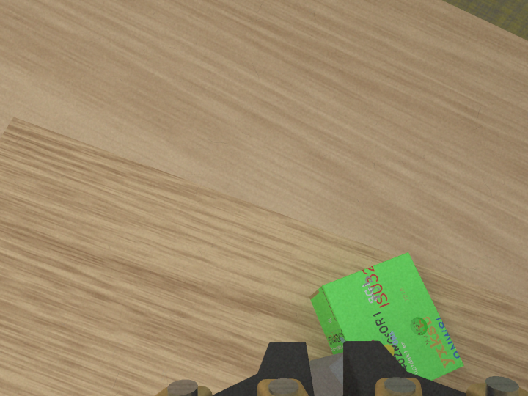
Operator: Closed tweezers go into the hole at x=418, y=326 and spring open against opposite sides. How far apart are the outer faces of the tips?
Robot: around 1.2 cm
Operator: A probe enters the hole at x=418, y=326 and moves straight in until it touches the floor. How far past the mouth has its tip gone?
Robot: around 0.5 cm
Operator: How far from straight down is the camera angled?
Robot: around 22°
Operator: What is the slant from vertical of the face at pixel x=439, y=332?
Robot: around 90°
